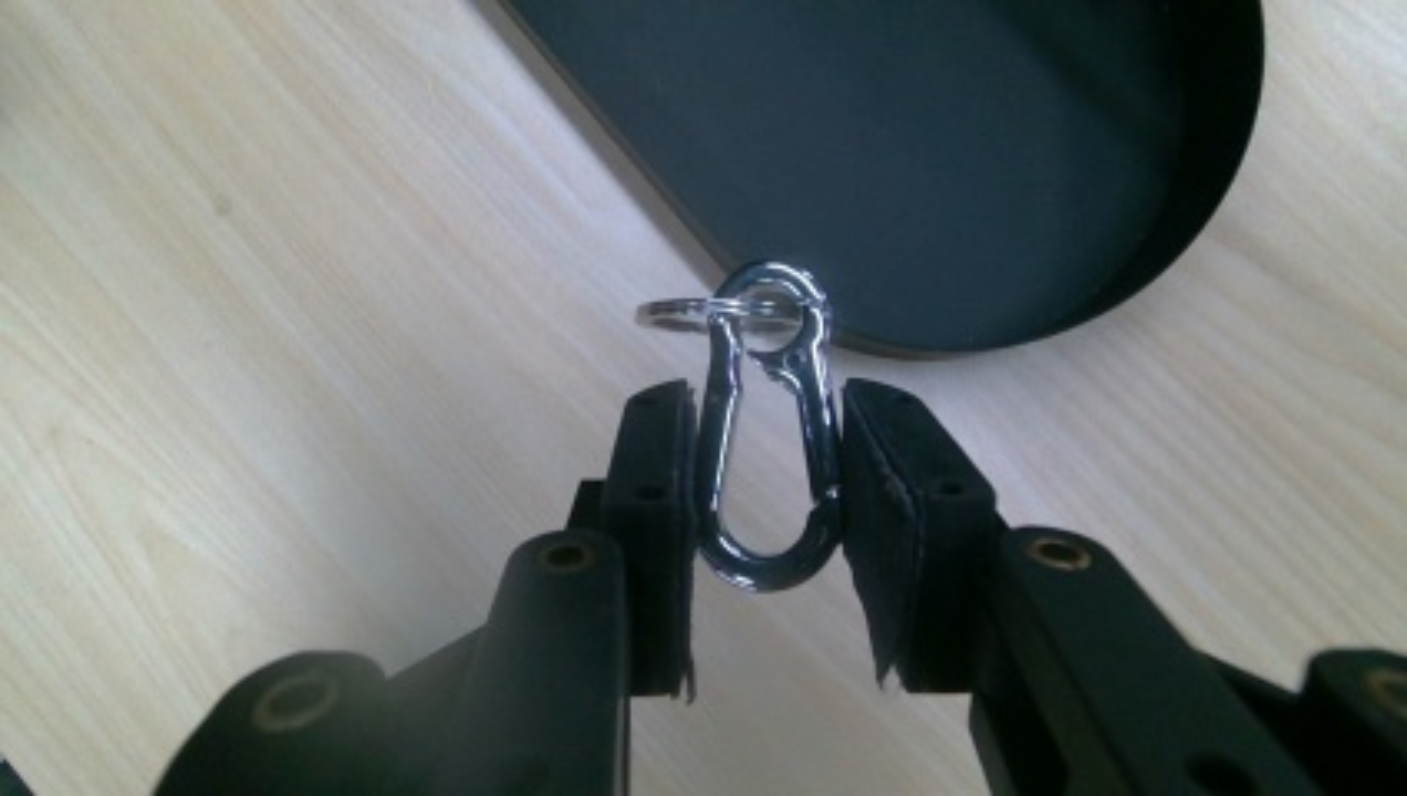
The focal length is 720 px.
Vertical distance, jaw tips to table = 9.5 cm
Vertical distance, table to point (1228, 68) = 2.3 cm
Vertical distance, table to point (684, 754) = 0.0 cm
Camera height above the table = 20.8 cm
